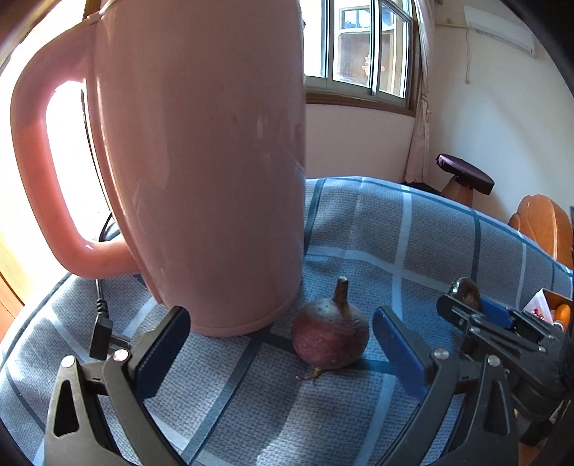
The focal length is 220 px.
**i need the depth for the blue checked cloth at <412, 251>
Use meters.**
0.200m

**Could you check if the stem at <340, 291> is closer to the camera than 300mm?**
Yep

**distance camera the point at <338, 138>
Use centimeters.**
118.0cm

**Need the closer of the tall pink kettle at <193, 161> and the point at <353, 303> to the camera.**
The tall pink kettle at <193, 161>

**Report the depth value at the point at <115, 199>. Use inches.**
3.7in

